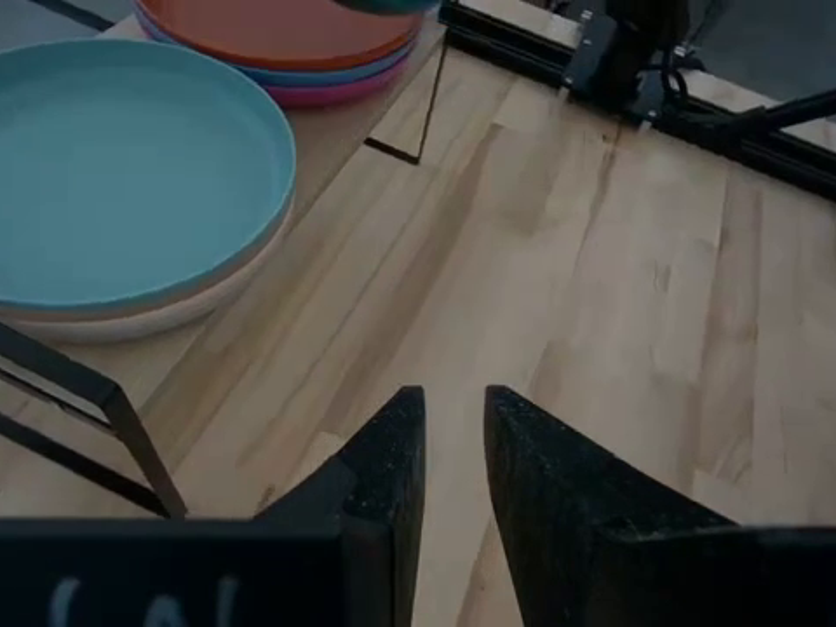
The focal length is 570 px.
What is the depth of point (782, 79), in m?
2.482
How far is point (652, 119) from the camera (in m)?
0.690
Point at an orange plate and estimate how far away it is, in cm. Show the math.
Position in the image: (309, 35)
Opposite edges: (171, 35), (413, 35)
Size in pixels = 413 - 171 = 242 px
Real size: about 14.6 cm
Depth = focal length * real size / size in pixels = 570 * 14.6 / 242 = 34.4 cm
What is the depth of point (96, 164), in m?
0.289
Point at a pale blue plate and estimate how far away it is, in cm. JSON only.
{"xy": [80, 171], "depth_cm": 28.4}
